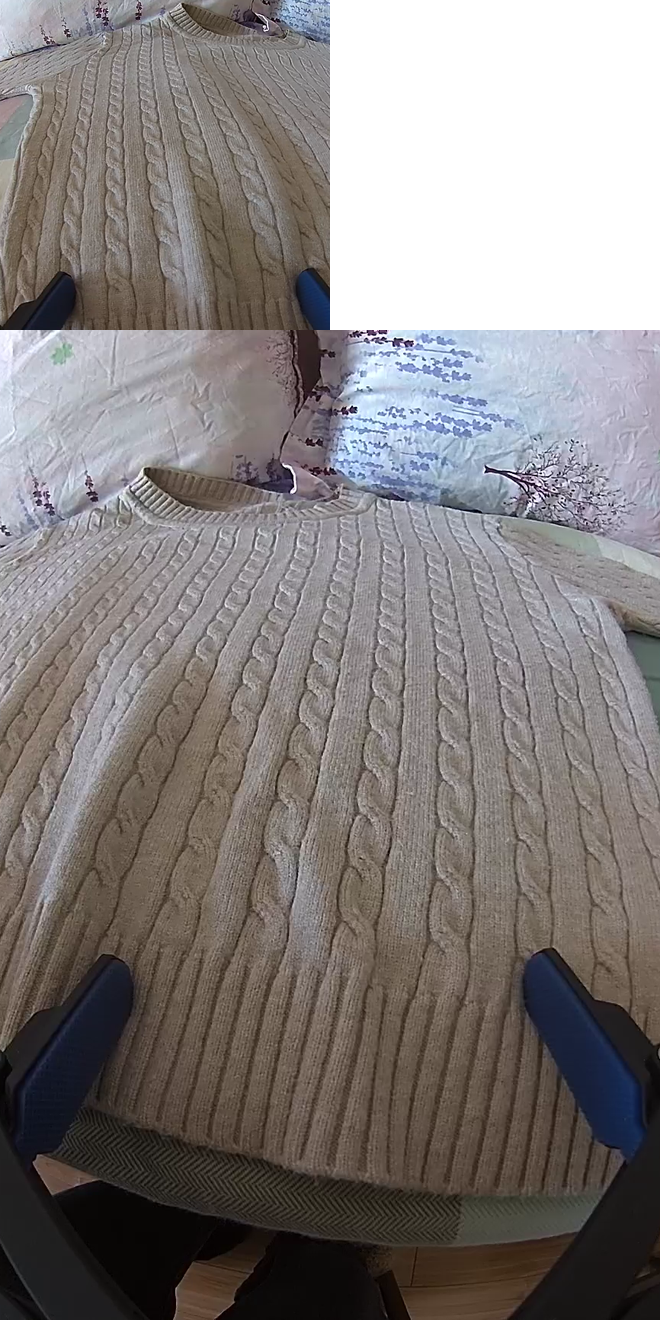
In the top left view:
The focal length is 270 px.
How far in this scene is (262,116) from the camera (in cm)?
19.2

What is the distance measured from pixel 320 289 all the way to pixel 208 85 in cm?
18.9

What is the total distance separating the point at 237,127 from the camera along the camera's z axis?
0.173 metres

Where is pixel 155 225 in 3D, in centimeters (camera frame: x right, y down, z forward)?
(-0.5, 2.8, 12.2)

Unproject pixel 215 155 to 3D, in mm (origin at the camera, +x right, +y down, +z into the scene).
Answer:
(30, -6, 155)

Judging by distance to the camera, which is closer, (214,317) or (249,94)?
(214,317)

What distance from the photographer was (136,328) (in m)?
0.089

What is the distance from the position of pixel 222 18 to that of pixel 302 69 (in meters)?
0.161

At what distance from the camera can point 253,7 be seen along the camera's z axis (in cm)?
36.4

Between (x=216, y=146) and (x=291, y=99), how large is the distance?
0.105 m

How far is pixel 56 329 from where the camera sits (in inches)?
3.12

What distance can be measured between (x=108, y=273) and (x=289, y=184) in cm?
10.7

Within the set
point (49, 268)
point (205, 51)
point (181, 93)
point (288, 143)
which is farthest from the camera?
point (205, 51)

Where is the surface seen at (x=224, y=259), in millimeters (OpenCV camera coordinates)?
(25, 40, 104)

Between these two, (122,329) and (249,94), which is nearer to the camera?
(122,329)

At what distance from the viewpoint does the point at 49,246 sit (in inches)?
4.61

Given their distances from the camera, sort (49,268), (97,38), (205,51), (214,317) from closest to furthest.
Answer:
(214,317) < (49,268) < (205,51) < (97,38)

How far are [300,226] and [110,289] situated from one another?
0.310 ft

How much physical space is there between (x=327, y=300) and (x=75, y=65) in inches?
12.75

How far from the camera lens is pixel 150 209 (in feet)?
0.423

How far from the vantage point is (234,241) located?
112mm

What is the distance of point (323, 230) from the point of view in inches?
4.44

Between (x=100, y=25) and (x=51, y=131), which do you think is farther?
(x=100, y=25)
